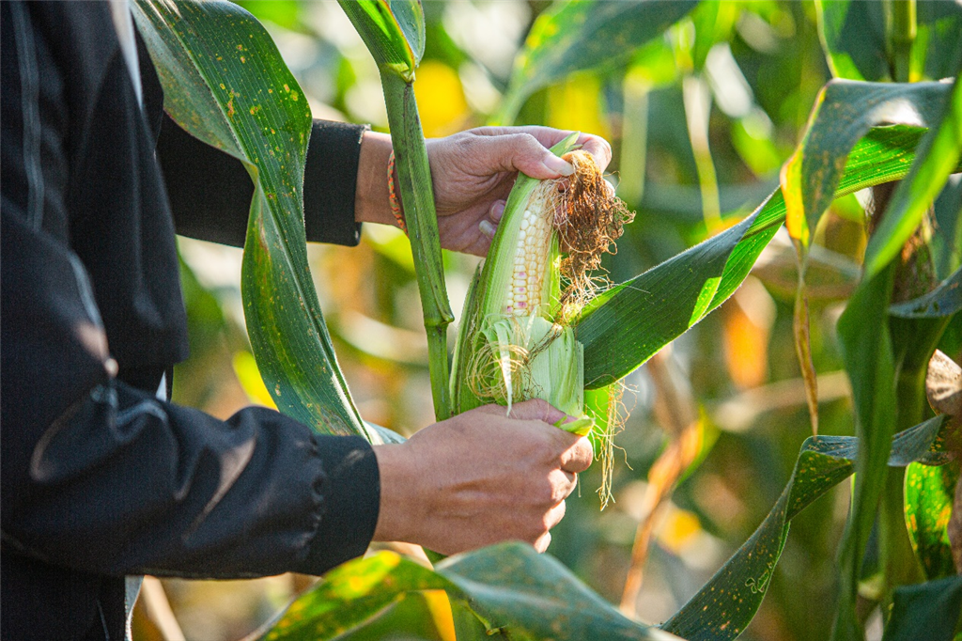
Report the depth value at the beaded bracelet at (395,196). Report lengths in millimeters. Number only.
949

